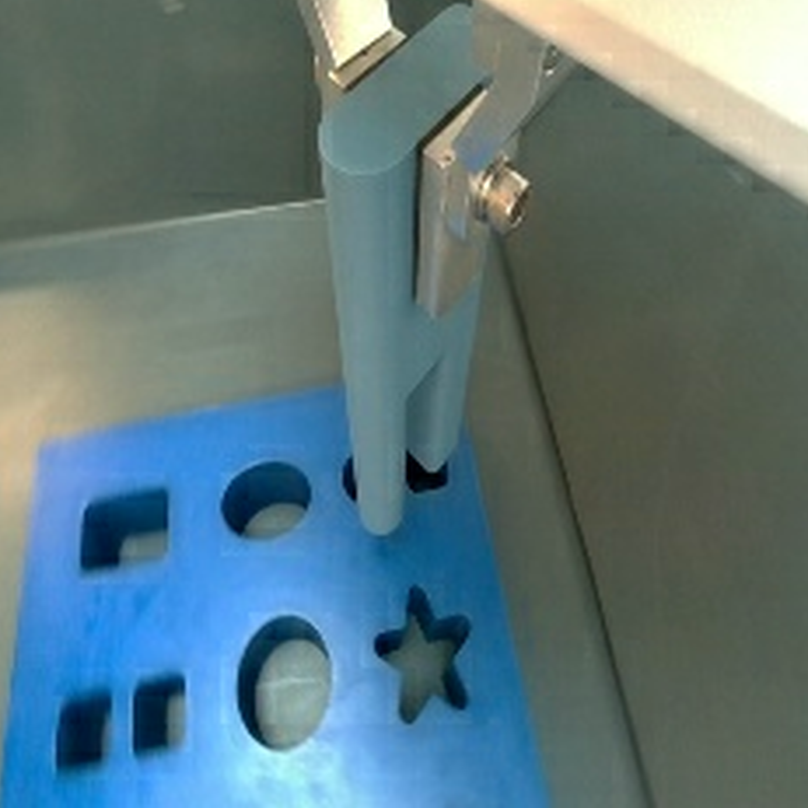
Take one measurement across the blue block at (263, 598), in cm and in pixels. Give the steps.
Actual span ≈ 23.1 cm
Endpoints: (22, 598), (501, 598)
Apparent span = 501 - 22 = 479 px
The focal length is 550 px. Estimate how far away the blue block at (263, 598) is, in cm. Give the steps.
Depth = focal length × actual span / apparent span = 550 × 23.1 / 479 = 26.5 cm
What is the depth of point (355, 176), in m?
0.114
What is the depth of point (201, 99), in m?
0.372
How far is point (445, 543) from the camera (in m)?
0.276
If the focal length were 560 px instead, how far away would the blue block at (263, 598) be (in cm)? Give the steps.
Depth = focal length × actual span / apparent span = 560 × 23.1 / 479 = 27.0 cm
